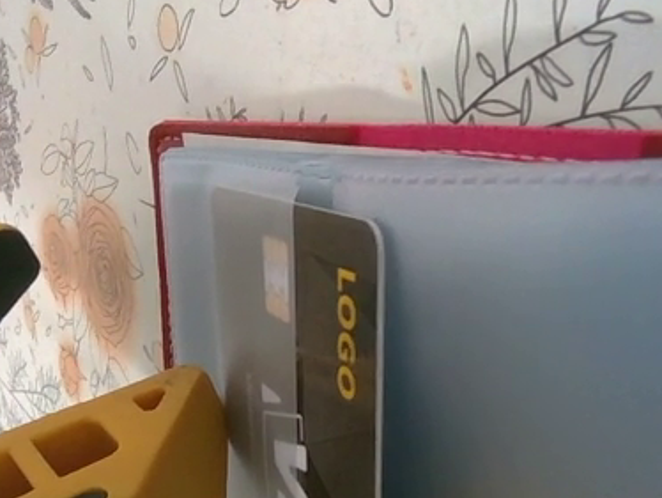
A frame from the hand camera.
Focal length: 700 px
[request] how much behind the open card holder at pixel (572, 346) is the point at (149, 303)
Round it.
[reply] 10 centimeters
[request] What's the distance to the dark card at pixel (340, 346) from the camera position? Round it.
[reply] 9 centimeters
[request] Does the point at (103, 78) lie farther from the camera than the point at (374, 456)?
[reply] yes
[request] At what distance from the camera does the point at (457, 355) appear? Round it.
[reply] 8 centimeters
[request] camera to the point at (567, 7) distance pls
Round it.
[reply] 8 centimeters
